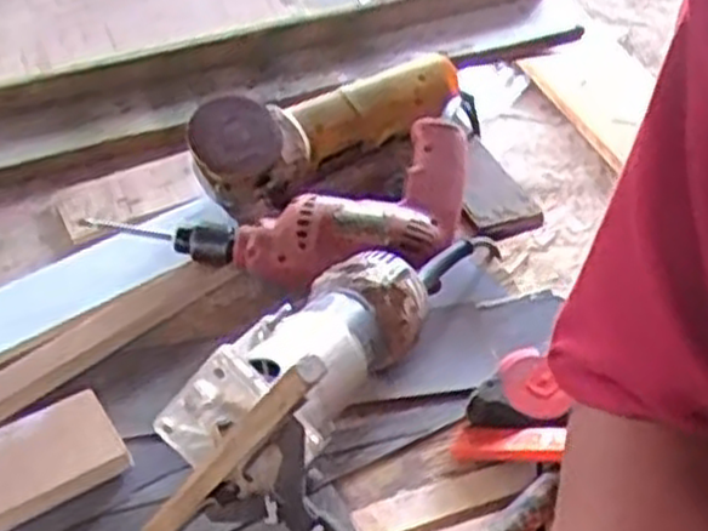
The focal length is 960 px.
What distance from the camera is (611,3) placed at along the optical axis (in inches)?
108.89

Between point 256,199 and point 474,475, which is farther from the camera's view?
point 256,199

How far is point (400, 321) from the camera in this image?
26.46 inches

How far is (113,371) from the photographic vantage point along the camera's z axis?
717 mm

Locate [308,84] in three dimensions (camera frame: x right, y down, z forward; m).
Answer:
(-0.046, -0.183, 0.969)

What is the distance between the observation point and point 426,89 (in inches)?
34.99

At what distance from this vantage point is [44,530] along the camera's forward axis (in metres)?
0.623

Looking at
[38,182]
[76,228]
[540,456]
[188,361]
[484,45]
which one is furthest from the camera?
[484,45]

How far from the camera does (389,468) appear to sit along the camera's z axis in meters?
0.660

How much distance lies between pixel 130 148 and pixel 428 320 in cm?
38.9

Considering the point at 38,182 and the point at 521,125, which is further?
the point at 521,125

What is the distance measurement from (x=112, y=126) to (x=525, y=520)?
1.844 feet

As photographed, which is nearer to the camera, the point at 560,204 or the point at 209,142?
the point at 209,142

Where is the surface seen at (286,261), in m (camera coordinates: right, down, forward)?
(-0.053, -0.003, 0.755)

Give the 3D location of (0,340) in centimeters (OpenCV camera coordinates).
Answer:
(-27.5, 5.8, 74.8)

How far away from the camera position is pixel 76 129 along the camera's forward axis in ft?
3.038

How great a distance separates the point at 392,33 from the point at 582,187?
121.1 cm

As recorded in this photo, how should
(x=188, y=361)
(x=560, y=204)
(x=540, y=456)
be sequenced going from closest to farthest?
(x=540, y=456)
(x=188, y=361)
(x=560, y=204)

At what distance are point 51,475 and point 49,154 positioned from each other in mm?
378

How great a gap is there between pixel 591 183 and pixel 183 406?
1.699 m

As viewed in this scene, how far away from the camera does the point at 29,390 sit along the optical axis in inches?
27.11

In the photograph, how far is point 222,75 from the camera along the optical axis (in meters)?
0.987
